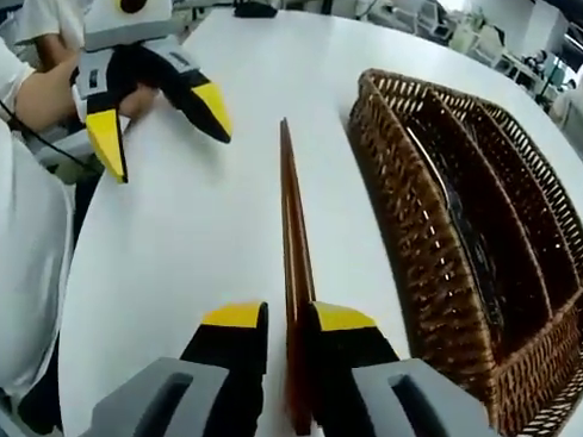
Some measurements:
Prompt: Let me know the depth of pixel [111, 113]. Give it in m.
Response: 0.11

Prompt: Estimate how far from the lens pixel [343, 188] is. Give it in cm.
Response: 19

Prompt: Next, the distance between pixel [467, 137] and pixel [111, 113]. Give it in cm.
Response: 27

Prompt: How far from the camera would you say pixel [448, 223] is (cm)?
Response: 11

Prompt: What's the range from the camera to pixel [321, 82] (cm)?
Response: 28

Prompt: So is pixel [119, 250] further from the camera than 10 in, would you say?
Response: no

